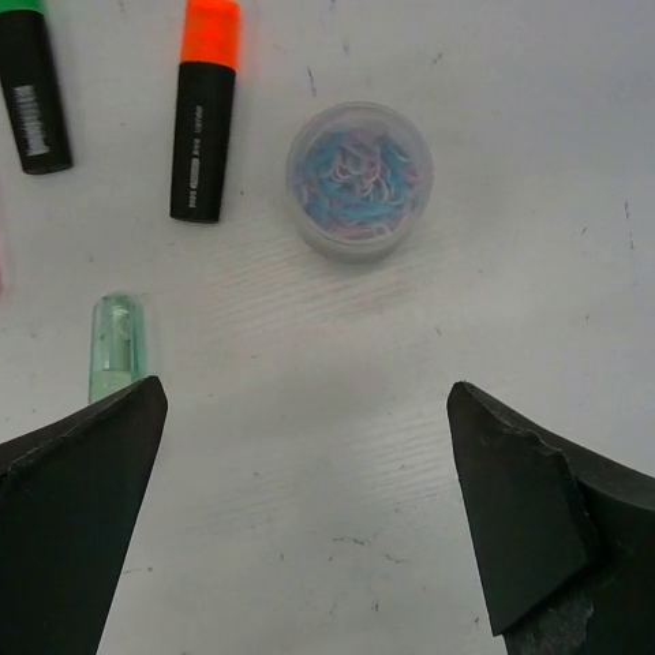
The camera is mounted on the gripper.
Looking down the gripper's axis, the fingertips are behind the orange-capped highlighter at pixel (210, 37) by 0.185 metres.
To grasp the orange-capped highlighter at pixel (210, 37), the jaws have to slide left.
